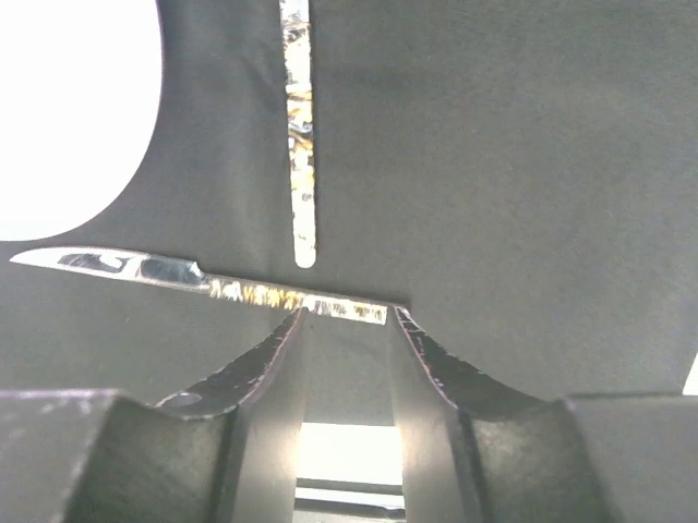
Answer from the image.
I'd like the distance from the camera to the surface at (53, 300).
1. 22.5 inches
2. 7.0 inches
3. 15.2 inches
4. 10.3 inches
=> 4
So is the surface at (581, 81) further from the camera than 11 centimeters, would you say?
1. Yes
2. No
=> 1
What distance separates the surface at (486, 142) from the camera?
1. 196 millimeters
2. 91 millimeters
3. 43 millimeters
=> 1
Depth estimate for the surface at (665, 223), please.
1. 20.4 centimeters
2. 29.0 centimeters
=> 1
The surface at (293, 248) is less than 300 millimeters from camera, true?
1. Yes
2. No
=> 1
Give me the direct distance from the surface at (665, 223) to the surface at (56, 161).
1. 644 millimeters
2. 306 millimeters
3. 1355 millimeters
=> 2
